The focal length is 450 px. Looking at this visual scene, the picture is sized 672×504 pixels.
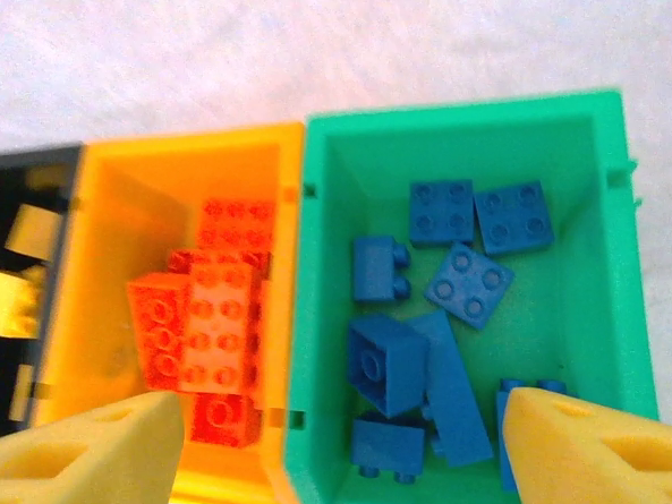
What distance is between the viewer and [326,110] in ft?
0.919

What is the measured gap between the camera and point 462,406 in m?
0.190

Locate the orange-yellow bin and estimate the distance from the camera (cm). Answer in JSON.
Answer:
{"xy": [159, 177], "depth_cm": 23.9}

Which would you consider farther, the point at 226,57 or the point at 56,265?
the point at 226,57

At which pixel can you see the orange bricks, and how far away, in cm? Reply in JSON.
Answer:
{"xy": [210, 323], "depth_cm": 22.0}

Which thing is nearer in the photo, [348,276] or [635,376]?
[635,376]

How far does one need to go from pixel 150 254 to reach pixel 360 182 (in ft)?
0.421

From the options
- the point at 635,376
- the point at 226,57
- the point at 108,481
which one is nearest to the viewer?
the point at 108,481

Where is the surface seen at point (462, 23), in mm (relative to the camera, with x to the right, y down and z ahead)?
(77, -138, 265)

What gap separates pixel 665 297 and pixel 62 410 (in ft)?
0.930

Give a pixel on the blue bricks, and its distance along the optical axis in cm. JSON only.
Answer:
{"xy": [388, 364], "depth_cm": 17.9}

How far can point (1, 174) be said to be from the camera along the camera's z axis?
0.250 meters

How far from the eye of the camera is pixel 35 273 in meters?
0.257

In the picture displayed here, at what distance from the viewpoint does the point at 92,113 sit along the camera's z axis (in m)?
0.341

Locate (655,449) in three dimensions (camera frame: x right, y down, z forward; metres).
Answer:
(0.050, 0.031, 0.070)

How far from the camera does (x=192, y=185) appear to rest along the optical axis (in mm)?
248

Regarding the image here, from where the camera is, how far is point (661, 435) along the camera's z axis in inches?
2.74

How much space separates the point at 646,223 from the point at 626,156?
83 mm

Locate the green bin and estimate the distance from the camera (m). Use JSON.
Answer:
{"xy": [466, 110], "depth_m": 0.172}

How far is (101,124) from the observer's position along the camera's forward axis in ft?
1.101

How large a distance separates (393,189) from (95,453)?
0.643 ft
